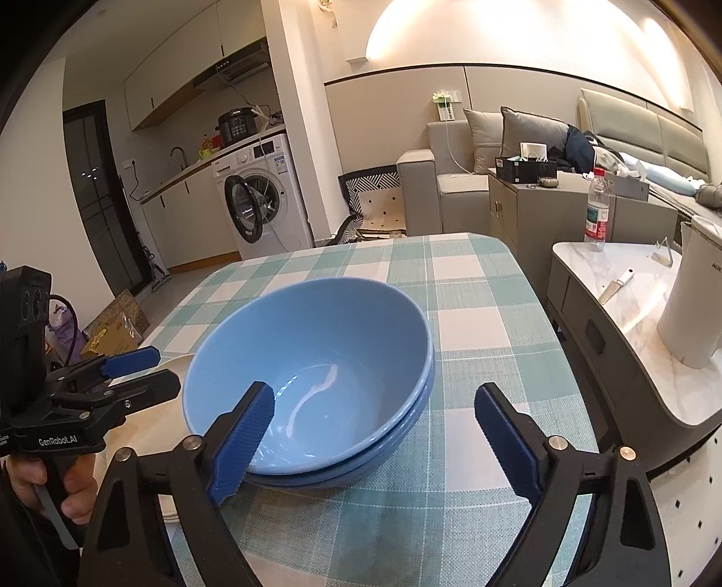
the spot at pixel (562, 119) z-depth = 131.9 centimeters.
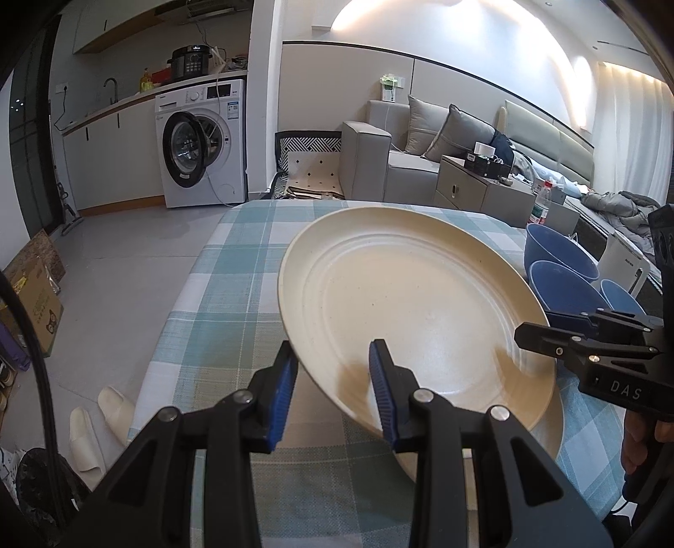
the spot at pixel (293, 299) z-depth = 14.4 centimeters.
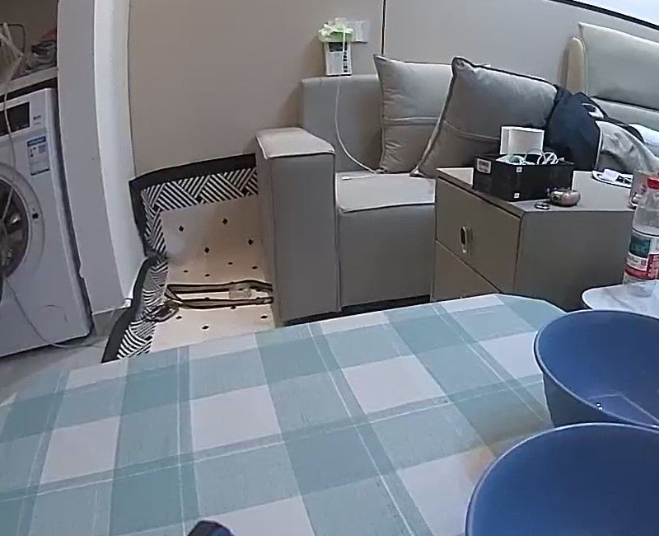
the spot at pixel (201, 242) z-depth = 215.9 centimeters.
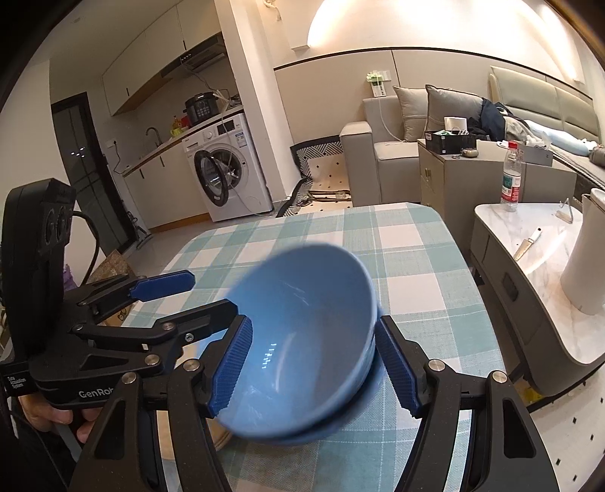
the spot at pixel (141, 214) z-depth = 220.0 centimeters.
